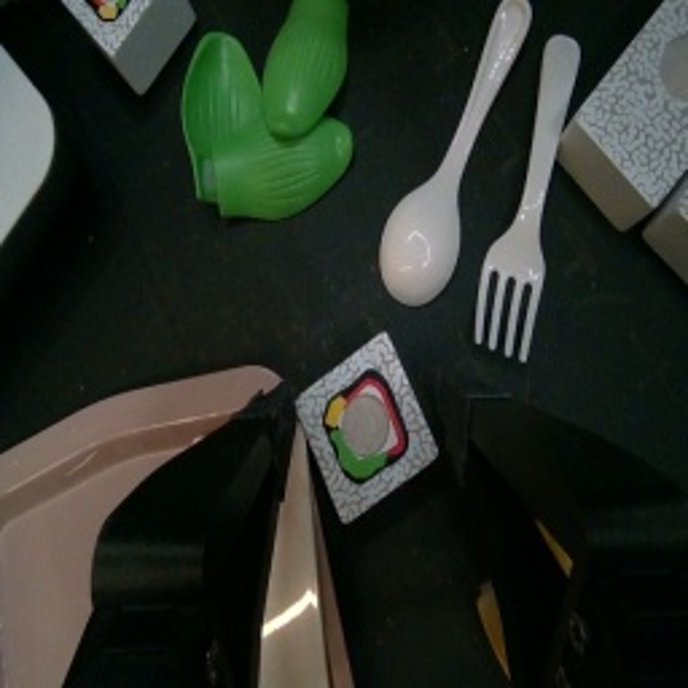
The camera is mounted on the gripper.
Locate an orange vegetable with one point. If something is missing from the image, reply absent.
absent
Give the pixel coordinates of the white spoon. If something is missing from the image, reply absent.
x=444, y=189
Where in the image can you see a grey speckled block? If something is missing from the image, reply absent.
x=640, y=135
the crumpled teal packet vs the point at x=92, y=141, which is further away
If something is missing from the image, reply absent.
absent
